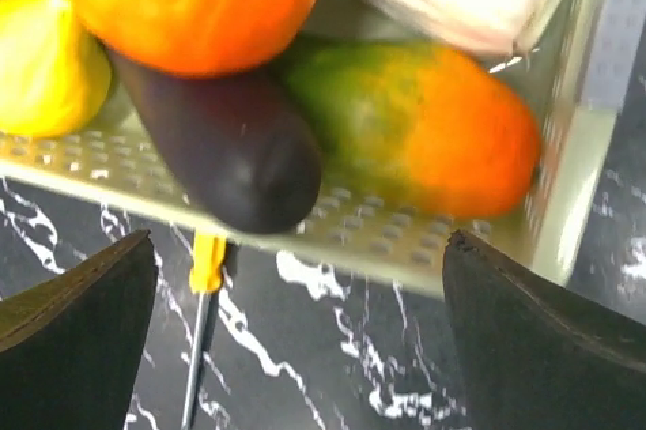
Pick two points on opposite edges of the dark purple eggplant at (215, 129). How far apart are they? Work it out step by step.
Actual size ≈ 4.6 cm
Edges: (166, 165), (278, 84)
Apparent size = sqrt((278 - 166)^2 + (165 - 84)^2) = 138 px
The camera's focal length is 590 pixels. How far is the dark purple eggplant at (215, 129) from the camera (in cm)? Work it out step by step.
Distance from the camera = focal length * actual size / apparent size = 590 * 4.6 / 138 = 19.7 cm
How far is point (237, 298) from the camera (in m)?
0.311
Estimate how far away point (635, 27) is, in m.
0.153
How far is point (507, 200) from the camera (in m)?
0.209
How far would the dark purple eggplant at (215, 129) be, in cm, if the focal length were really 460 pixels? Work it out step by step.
Distance from the camera = focal length * actual size / apparent size = 460 * 4.6 / 138 = 15.3 cm
